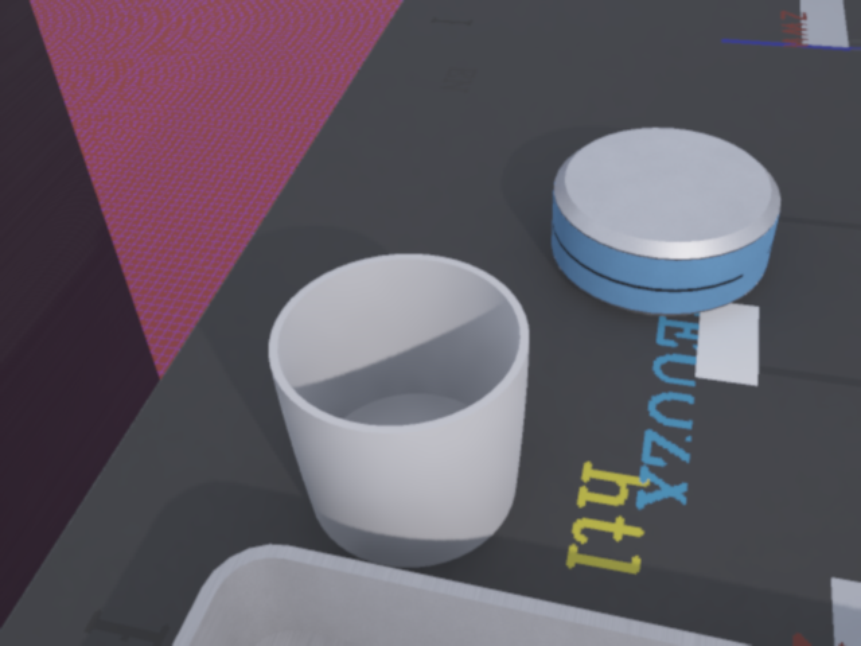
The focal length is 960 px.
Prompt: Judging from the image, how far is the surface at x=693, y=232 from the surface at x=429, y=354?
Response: 11 centimetres

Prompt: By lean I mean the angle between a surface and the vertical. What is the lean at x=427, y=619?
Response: 0 degrees

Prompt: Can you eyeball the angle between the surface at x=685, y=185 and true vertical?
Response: 90 degrees

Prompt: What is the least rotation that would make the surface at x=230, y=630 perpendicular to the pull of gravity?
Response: 90 degrees

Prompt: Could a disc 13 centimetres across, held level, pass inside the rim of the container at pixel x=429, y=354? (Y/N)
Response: N

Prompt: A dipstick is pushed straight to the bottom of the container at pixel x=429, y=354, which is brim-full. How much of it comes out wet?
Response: 6 centimetres

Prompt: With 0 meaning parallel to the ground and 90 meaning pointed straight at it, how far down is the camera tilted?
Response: 42 degrees

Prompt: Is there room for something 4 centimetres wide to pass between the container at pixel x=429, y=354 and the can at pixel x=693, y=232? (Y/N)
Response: Y

